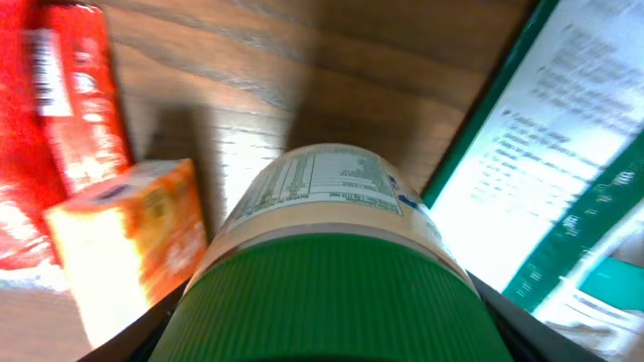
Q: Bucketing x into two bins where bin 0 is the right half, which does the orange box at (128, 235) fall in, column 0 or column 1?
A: column 1
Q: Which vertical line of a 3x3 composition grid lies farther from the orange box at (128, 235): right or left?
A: right
